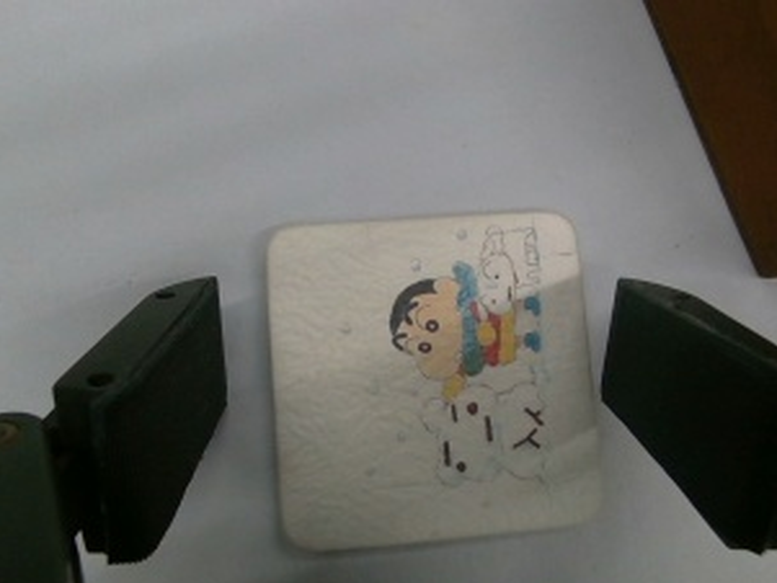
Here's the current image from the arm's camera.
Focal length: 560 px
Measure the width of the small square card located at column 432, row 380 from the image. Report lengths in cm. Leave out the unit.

5.7

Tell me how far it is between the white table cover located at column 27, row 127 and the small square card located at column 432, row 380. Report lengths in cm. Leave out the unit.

8.9

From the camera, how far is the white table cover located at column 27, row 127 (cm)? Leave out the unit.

10.4

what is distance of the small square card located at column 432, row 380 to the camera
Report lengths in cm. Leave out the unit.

10.1

